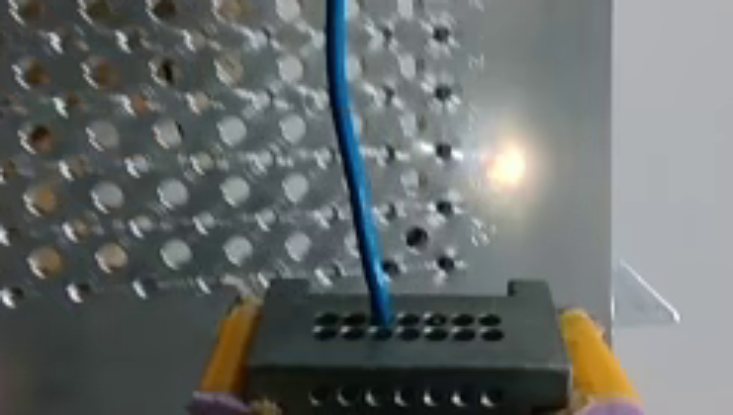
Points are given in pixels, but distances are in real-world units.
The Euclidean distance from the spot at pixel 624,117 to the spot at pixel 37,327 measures 22 centimetres.
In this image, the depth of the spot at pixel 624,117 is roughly 33 centimetres.
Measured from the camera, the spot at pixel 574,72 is 31 centimetres away.
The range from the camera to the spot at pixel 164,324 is 30 centimetres.
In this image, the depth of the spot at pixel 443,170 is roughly 30 centimetres.
